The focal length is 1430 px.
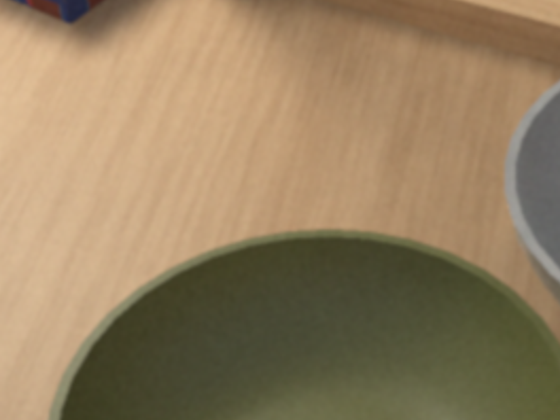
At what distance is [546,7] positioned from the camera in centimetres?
50.3

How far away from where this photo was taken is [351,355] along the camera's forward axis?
0.405 meters

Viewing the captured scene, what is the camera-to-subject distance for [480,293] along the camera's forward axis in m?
0.390

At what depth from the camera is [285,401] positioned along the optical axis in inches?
15.66

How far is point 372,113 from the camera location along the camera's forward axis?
495 millimetres
